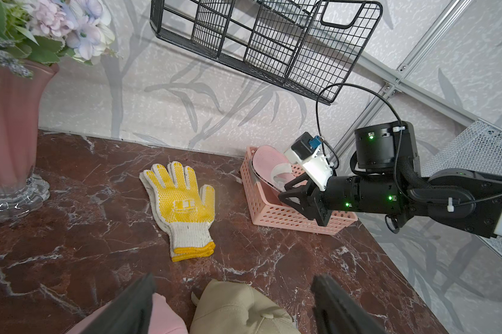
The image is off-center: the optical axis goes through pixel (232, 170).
[request] Work out the vector from the gripper's fingertips to the yellow work glove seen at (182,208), giving x, y, z in cm along the camera axes x right, y down, z forward.
[reply] (-10.6, 2.2, 33.5)
